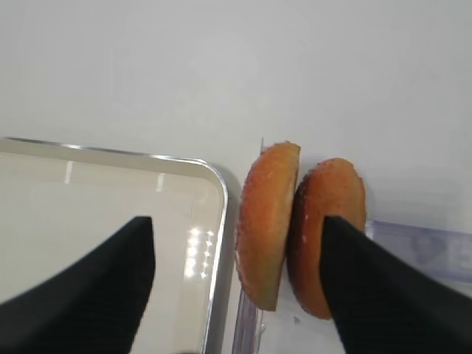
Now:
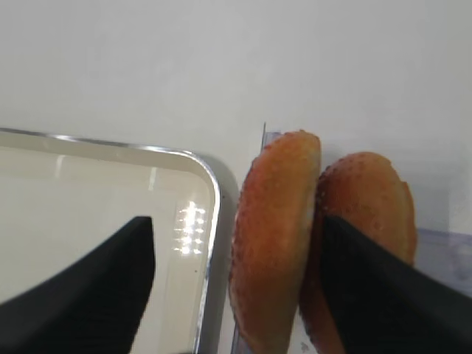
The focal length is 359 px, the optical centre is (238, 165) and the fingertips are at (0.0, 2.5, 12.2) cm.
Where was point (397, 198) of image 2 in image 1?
[354, 187]
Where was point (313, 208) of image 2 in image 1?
[293, 192]
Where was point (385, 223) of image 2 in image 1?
[344, 203]
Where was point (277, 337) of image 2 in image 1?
[269, 281]
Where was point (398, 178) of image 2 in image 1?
[356, 175]
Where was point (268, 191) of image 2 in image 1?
[262, 181]
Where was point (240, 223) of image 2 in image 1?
[243, 206]
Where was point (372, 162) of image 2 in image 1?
[339, 164]
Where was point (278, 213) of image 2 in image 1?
[268, 195]
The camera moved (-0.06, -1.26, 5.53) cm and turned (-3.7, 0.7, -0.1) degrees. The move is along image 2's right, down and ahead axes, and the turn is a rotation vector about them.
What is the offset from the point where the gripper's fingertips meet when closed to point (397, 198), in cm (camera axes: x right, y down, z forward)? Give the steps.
In image 1: (354, 187)
Lens distortion: small
With the camera's turn undone = (354, 187) rotated by (3.7, -0.7, 0.1) degrees = (349, 164)
Shift in x = 349 - 397 = -48 px
Pixels from centre = 349 - 238 = 111 px
Depth = (focal length · move right - pixels from centre · move ahead) / shift = (359 · (-0.06) - 111 · 5.53) / (-48) = (-21.54 - 613.83) / (-48) = -635.37 / (-48) = 13.2 cm
Right of the camera = (x - centre x) · depth / focal length = (397 - 238) · 13.2 / 359 = 5.8 cm
Down from the camera = (y - centre y) · depth / focal length = (198 - 165) · 13.2 / 359 = 1.2 cm
From the fingertips = (right, down, depth) - fingertips = (5.8, 1.2, 13.2) - (0.0, 2.5, 12.2) = (5.8, -1.3, 1.0) cm
Would closing now pinch that exact spot? no
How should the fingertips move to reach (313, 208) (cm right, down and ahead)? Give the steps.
In image 1: (293, 192)
Lens distortion: small
With the camera's turn undone = (293, 192) rotated by (3.7, -0.7, 0.1) degrees = (288, 169)
Shift in y = 169 - 208 = -39 px
Pixels from centre = 169 - 165 = 4 px
Depth = (focal length · move down - pixels from centre · move ahead) / shift = (359 · (-1.26) - 4 · 5.53) / (-39) = (-452.34 - 22.12) / (-39) = -474.46 / (-39) = 12.2 cm
Right of the camera = (x - centre x) · depth / focal length = (313 - 238) · 12.2 / 359 = 2.5 cm
Down from the camera = (y - centre y) · depth / focal length = (208 - 165) · 12.2 / 359 = 1.5 cm
From the fingertips = (right, down, depth) - fingertips = (2.5, 1.5, 12.2) - (0.0, 2.5, 12.2) = (2.5, -1.0, 0.0) cm
Would closing now pinch that exact spot? maybe
